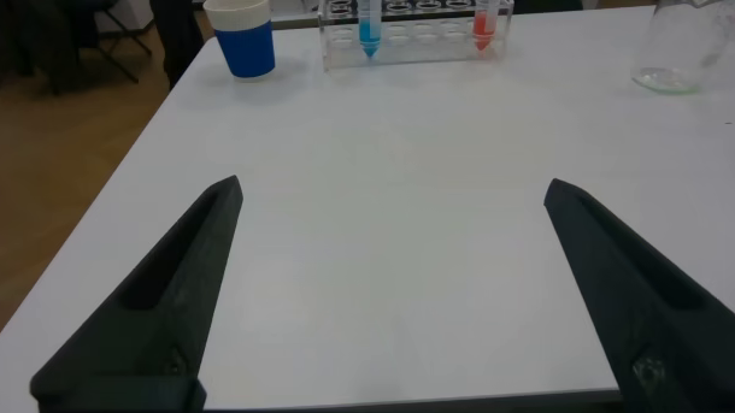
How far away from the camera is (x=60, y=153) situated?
1.71 metres

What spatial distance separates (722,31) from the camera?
15.09 inches

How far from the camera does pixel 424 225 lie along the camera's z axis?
30.4 centimetres

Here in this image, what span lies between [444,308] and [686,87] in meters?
0.39

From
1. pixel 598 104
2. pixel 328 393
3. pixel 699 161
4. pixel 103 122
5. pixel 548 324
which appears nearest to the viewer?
pixel 328 393

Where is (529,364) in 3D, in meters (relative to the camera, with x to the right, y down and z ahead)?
(0.092, 0.090, 0.222)

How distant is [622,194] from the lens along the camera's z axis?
12.58 inches

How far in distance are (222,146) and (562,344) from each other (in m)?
0.34

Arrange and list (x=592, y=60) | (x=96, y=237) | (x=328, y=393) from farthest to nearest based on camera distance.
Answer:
(x=592, y=60) → (x=96, y=237) → (x=328, y=393)

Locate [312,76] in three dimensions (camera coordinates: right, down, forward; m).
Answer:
(-0.071, -0.169, 0.503)

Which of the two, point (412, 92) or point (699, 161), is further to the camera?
point (412, 92)

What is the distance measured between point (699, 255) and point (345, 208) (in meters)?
0.26

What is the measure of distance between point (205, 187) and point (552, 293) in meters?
0.29

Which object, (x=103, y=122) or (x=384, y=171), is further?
(x=103, y=122)

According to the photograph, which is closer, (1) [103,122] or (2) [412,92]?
(2) [412,92]

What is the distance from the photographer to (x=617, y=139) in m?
0.38

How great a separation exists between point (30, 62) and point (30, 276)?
4.820ft

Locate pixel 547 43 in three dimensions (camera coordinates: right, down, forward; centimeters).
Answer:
(25.3, -22.8, 54.4)

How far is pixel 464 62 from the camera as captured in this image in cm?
51.1

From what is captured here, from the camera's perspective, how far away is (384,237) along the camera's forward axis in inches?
11.72

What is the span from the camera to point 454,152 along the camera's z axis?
0.37 m

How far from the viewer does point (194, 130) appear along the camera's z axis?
42.3 cm

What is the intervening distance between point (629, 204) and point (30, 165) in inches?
84.33
